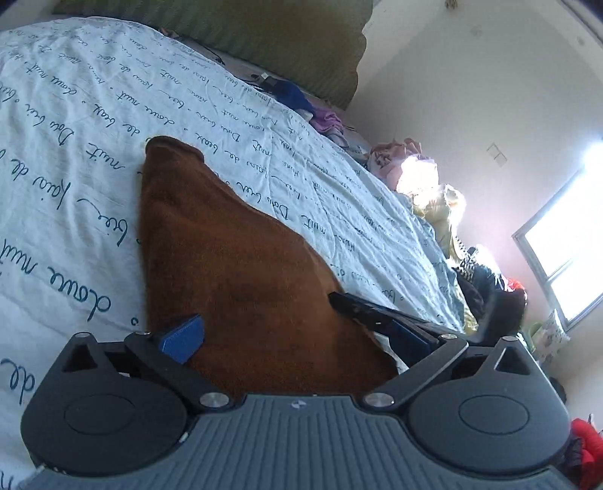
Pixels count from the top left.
What's the distance from my viewpoint to the spot at pixel column 502, row 191? Give it in m. Just the number. 1.73
Need depth of the spot at pixel column 315, row 64 from the camera. Give it in m. Just the number. 1.41
So how far away from us is the spot at pixel column 158, row 430 in this picture? Give it in m. Just the number. 0.05
how far between the spot at pixel column 158, row 430 and the spot at pixel column 320, row 79
Give it in m. Just the number. 1.94
Find the distance between the spot at pixel column 366, row 48 and the camera. Give it in m. Just the number. 1.66
